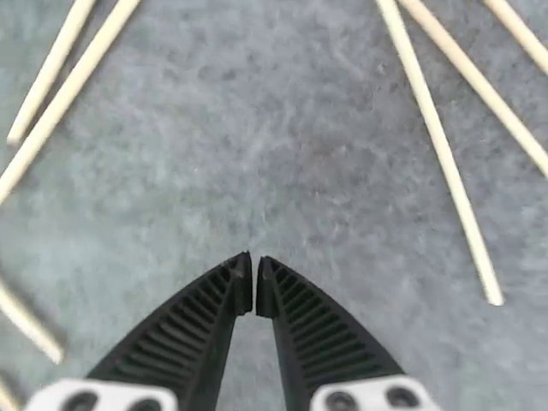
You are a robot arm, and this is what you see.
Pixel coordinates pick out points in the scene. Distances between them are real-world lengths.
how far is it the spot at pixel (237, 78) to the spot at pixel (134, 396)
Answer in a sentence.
The segment joining the spot at pixel (237, 78) and the spot at pixel (134, 396) has a length of 12.6 centimeters.
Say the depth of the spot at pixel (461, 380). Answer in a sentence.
The distance between the lens and the spot at pixel (461, 380) is 19.4 centimeters.
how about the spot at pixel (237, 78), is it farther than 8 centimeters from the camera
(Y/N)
Y
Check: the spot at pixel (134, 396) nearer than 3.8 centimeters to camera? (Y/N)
N
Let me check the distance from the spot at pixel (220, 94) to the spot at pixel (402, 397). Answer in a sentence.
The distance of the spot at pixel (220, 94) from the spot at pixel (402, 397) is about 12.9 centimeters.
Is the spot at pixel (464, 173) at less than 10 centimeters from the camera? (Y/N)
N
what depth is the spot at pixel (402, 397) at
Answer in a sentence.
In camera coordinates, the spot at pixel (402, 397) has a depth of 7.6 centimeters.
